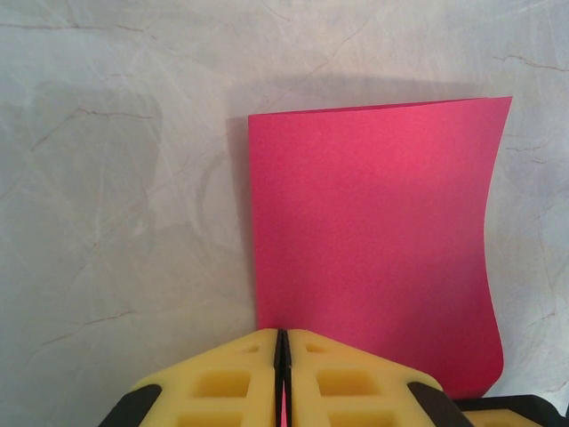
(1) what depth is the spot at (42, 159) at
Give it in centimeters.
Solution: About 6.3 cm
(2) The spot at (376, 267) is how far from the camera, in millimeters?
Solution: About 109 mm
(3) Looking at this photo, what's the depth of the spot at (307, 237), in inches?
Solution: About 3.7 in
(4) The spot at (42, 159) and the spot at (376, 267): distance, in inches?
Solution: About 3.6 in
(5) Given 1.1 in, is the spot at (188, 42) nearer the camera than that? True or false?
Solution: False
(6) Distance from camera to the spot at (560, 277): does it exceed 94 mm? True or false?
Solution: True
